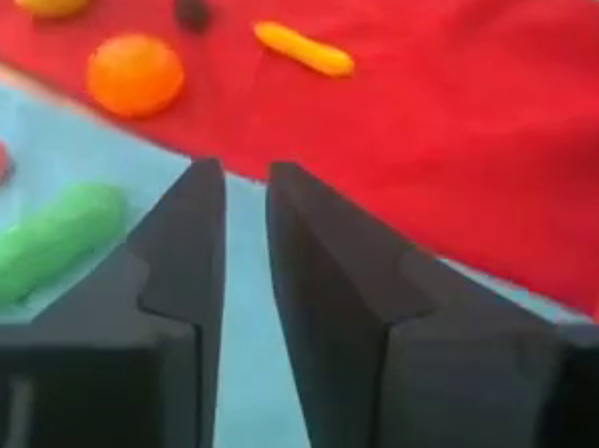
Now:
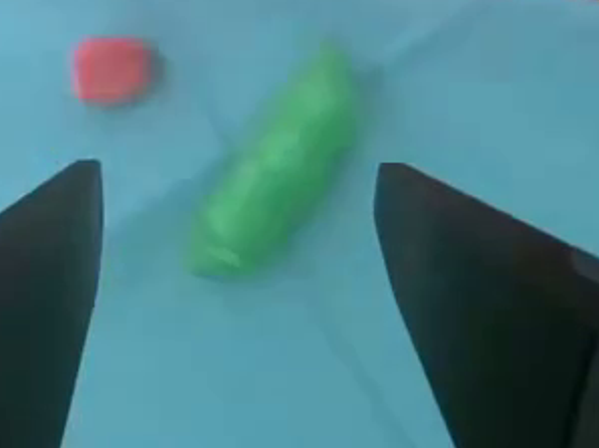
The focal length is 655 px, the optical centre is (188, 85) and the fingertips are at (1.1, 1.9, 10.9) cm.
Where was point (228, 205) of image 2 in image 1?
out of view
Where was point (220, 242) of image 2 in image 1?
out of view
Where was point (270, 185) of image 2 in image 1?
[27, 238]
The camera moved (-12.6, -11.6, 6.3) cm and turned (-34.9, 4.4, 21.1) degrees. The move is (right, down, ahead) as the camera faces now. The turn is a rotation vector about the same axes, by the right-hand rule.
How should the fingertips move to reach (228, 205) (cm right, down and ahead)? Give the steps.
Same point in image 1: out of view, so can't triangulate
Estimated depth ≈ 22.3 cm
Right of the camera = (x - centre x) × depth / focal length = (228 - 188) × 22.3 / 655 = 1.4 cm
Down from the camera = (y - centre y) × depth / focal length = (205 - 85) × 22.3 / 655 = 4.1 cm
From the fingertips = (right, down, depth) - fingertips = (1.4, 4.1, 22.3) - (1.1, 1.9, 10.9) = (0.3, 2.2, 11.4) cm
Between the fingers? no
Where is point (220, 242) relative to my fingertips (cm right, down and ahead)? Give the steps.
Same point in image 1: out of view, so can't triangulate
Estimated depth ≈ 22.3 cm
Right of the camera = (x - centre x) × depth / focal length = (220 - 188) × 22.3 / 655 = 1.1 cm
Down from the camera = (y - centre y) × depth / focal length = (242 - 85) × 22.3 / 655 = 5.3 cm
From the fingertips = (right, down, depth) - fingertips = (1.1, 5.3, 22.3) - (1.1, 1.9, 10.9) = (0.0, 3.4, 11.4) cm
Between the fingers? no
